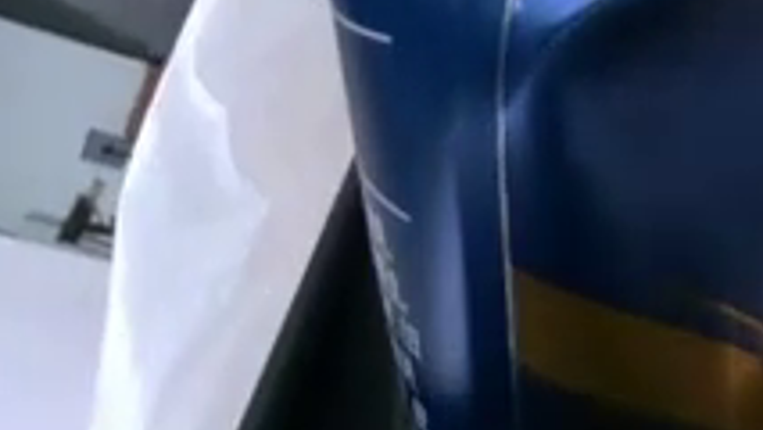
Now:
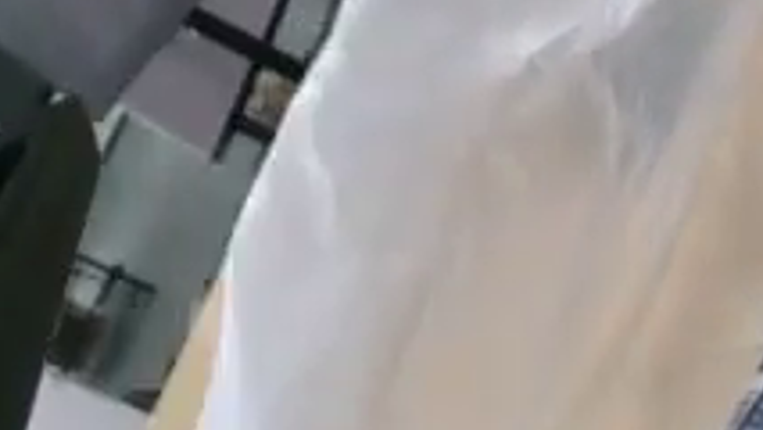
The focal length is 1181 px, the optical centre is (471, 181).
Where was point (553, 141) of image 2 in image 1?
hidden
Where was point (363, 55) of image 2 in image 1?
[247, 10]
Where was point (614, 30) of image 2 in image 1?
out of view
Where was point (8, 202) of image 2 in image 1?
on the gripper
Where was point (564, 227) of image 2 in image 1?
hidden
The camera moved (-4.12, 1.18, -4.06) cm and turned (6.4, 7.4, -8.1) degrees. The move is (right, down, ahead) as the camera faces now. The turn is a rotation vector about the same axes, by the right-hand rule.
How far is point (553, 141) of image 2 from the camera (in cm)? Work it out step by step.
Same point in image 1: hidden, so can't triangulate
Depth: about 27.4 cm
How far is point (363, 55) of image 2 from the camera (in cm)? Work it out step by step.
Same point in image 1: (247, 10)
Lens distortion: small
Without the rotation = (247, 10) rotated by (-6.4, -7.4, 8.1) degrees = (106, 98)
Shift in x = 106 - 363 = -257 px
Pixels from centre = 106 - 471 = -365 px
Depth = (focal length * move right - pixels from centre * move ahead) / shift = (1181 * (-4.12) - (-365) * (-4.06)) / (-257) = (-4865.72 - 1481.9) / (-257) = -6347.62 / (-257) = 24.7 cm
